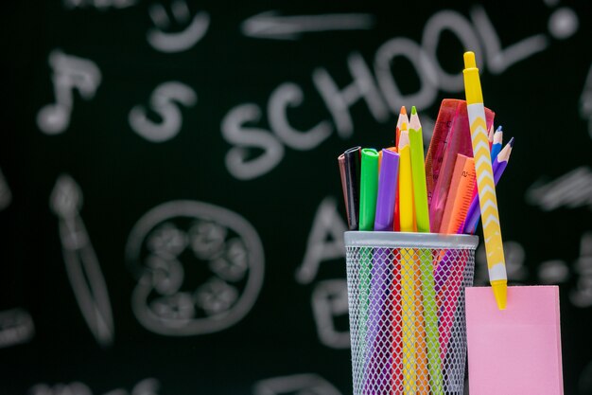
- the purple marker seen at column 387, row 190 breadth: 1 cm.
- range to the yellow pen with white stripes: 56 cm.
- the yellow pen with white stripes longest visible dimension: 15 cm.
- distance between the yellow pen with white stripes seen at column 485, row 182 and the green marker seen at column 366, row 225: 7 cm.
